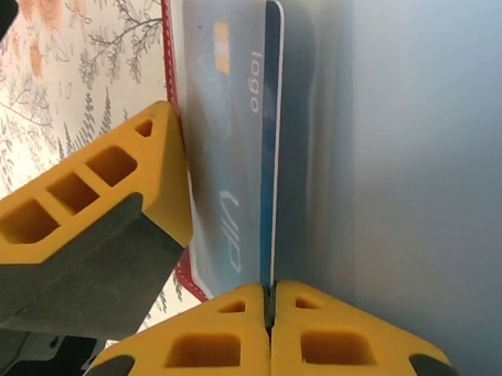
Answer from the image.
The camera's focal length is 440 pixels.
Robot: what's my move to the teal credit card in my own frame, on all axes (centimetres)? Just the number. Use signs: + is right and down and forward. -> -0.8, -5.0, 3.1
